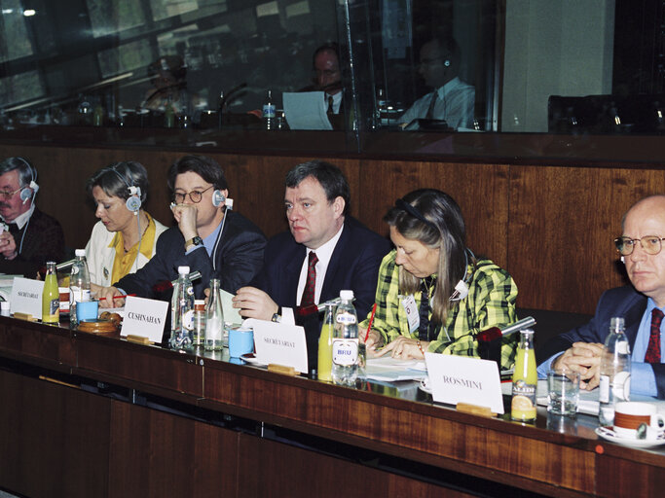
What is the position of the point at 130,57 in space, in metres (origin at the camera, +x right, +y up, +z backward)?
(-1.46, 1.38, -6.17)

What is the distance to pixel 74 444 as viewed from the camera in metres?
2.76

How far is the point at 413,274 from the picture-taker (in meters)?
2.75

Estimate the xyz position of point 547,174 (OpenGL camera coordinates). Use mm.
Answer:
(851, 295, -3388)

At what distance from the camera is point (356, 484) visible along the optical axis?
208cm

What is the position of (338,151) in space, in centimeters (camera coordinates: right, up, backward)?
(3, 49, -427)

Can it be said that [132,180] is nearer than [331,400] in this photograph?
No

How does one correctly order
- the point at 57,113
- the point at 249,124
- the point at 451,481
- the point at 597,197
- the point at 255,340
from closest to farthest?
the point at 451,481, the point at 255,340, the point at 597,197, the point at 249,124, the point at 57,113

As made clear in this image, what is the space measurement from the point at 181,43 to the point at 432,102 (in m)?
2.77

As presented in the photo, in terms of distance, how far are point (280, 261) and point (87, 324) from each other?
0.81 meters

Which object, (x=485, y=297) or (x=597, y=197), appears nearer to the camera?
(x=485, y=297)

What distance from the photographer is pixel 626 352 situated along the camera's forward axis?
6.08ft

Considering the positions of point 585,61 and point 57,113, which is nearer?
point 585,61

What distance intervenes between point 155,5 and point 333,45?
7.05 feet

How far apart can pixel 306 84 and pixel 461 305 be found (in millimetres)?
2554

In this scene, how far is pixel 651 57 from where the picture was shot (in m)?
3.48

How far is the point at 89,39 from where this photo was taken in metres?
6.34

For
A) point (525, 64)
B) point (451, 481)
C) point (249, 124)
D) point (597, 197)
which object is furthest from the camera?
point (249, 124)

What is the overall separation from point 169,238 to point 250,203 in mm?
895

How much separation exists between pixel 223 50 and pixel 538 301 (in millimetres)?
3222

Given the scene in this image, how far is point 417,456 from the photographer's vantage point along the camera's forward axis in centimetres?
194

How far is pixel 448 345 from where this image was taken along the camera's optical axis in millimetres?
2608

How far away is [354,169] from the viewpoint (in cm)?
404
